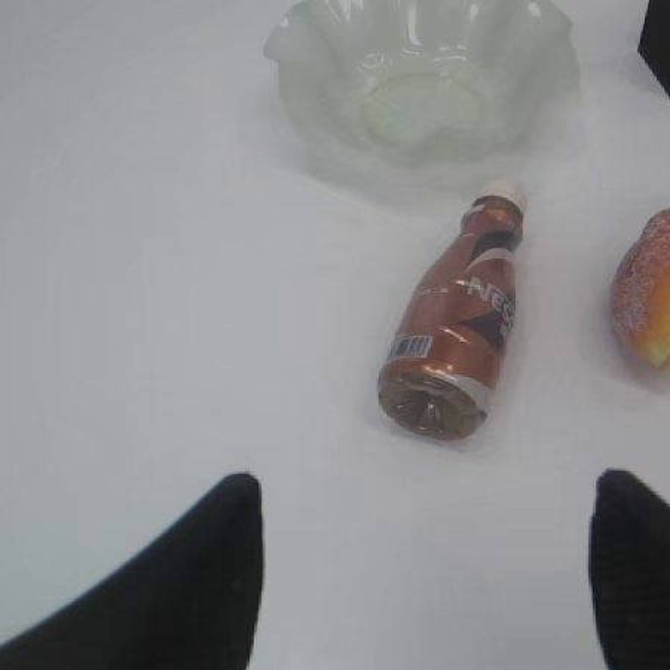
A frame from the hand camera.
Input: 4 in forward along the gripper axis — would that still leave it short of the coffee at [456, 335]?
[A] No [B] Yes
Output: B
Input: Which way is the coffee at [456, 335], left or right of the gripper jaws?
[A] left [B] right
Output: B
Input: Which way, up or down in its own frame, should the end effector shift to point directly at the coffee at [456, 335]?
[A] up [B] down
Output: B
